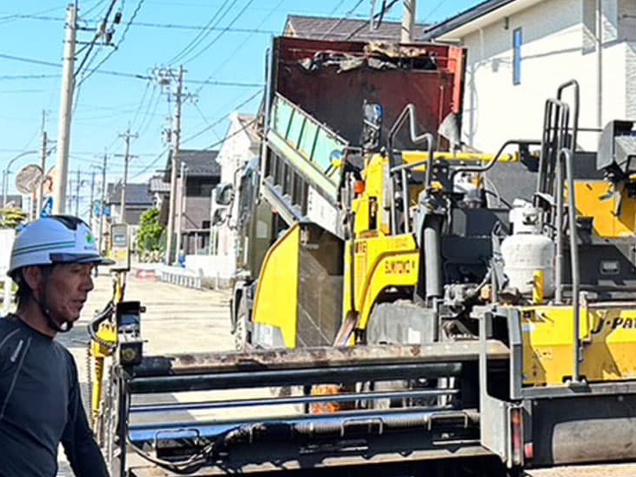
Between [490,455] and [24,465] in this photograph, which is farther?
[490,455]

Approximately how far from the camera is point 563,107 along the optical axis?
6.87 metres

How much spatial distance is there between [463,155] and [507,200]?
0.65 metres

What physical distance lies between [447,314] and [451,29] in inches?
759

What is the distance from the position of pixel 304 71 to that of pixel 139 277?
4201 centimetres

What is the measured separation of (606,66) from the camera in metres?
18.8

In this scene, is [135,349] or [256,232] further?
[256,232]

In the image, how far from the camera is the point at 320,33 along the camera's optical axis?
36.7 metres

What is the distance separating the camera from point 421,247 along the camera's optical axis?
712 centimetres

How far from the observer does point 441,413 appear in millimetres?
6160

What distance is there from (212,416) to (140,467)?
4575 millimetres

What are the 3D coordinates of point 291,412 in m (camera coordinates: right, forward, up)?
(-0.23, 10.54, -1.58)

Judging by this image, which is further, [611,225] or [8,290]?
[8,290]

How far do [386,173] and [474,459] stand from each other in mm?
2436

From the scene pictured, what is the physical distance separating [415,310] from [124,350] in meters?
2.26

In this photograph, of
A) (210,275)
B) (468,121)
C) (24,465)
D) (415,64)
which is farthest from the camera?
(210,275)

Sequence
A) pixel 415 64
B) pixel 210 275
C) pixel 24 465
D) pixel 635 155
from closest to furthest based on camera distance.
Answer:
pixel 24 465
pixel 635 155
pixel 415 64
pixel 210 275

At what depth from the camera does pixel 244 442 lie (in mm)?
5935

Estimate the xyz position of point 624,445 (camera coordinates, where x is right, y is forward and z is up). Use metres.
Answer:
(1.59, 5.86, -1.08)

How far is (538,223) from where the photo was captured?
696 cm

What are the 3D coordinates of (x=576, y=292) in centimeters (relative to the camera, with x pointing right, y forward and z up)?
(131, 574, -28)

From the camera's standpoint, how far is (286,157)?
10.4 m

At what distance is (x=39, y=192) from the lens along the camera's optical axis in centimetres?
1784
